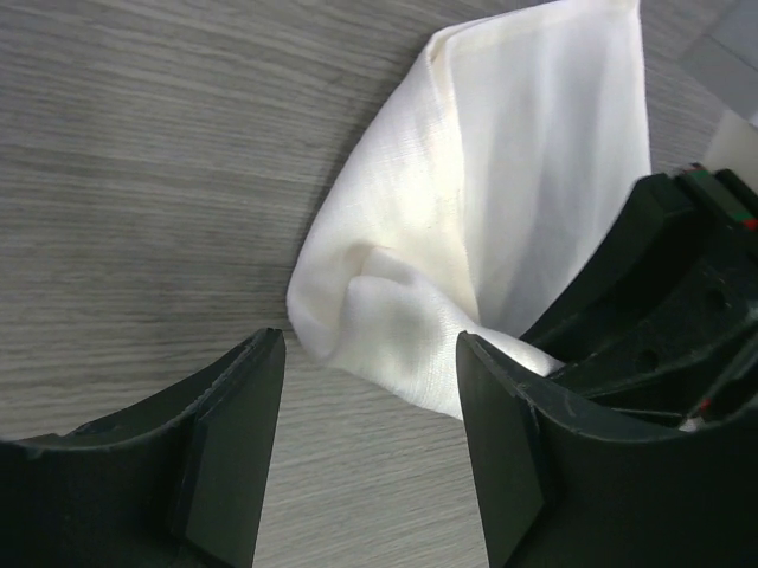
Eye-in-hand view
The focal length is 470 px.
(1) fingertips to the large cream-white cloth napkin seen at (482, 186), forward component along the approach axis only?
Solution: about 9.5 cm
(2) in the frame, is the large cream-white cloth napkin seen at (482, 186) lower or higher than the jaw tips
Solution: higher
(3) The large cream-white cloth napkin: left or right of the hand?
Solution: right
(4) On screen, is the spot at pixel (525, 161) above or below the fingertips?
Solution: above
